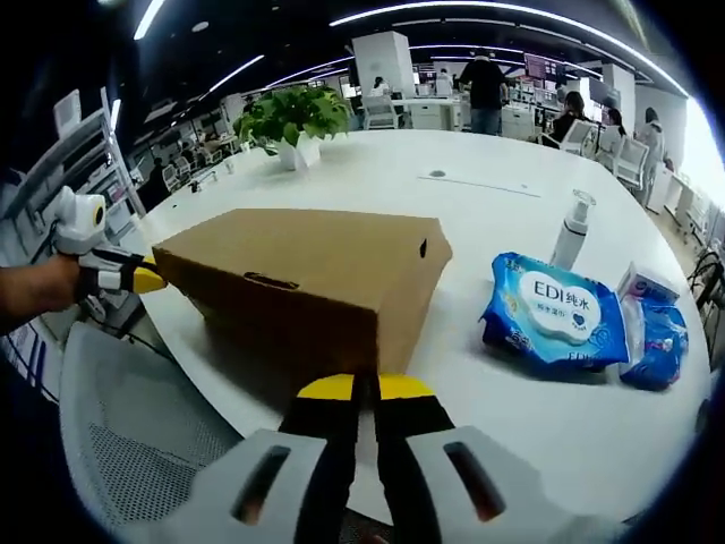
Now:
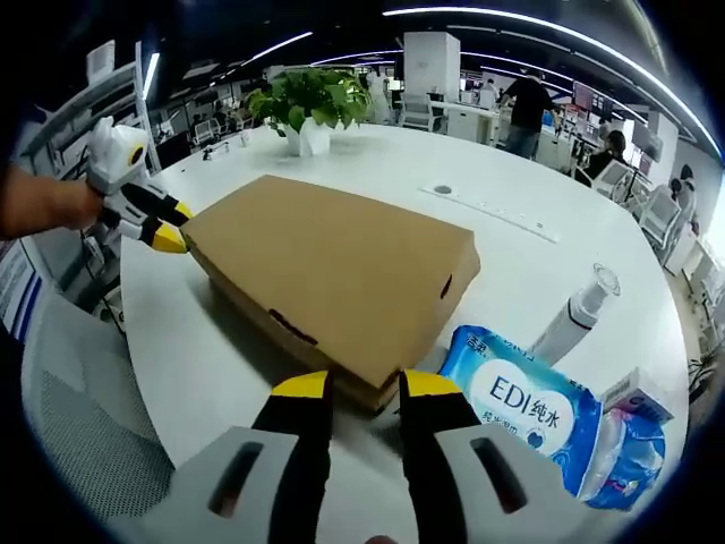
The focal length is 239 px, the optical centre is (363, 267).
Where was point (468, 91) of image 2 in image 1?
[423, 83]
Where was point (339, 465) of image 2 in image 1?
[448, 388]
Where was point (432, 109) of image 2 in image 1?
[394, 108]
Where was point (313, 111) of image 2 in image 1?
[304, 125]
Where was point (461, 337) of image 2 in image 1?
[499, 262]
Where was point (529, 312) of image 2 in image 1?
[536, 247]
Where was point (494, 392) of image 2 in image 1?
[537, 291]
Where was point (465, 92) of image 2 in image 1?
[420, 85]
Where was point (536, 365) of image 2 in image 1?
[557, 271]
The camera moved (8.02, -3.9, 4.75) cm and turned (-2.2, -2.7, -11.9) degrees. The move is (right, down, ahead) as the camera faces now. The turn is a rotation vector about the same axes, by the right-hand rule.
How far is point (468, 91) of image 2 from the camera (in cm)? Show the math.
Match in image 1: (423, 83)
Lens distortion: too large to triangulate
Depth: about 384.4 cm
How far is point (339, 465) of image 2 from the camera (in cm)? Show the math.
Match in image 1: (448, 388)
Lens distortion: too large to triangulate
Depth: about 13.8 cm
